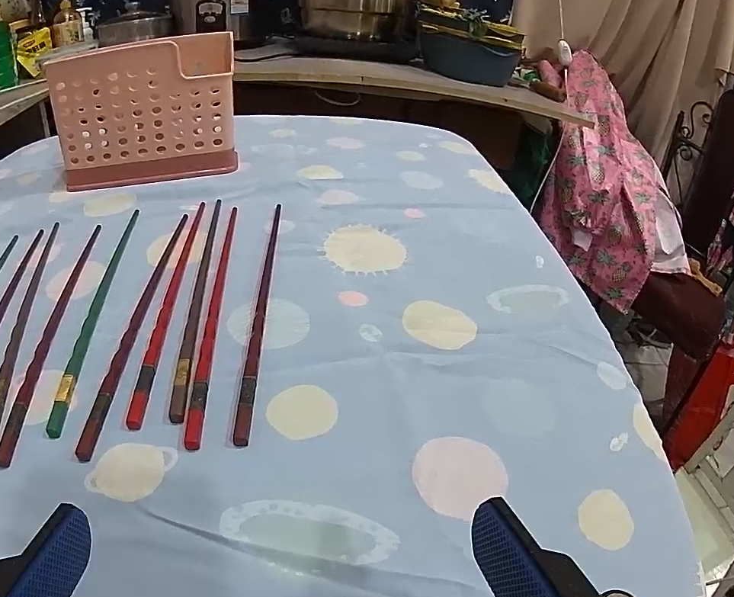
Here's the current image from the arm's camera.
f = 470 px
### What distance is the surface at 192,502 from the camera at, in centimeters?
About 18.0 centimeters.

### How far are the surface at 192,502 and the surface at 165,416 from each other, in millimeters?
Somewhere around 53 millimeters.

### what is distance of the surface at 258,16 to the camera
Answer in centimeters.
102.8 centimeters from the camera.

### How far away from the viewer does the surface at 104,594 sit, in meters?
0.138 meters from the camera.

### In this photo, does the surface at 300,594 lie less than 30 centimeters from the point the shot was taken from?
yes

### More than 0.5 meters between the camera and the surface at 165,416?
no

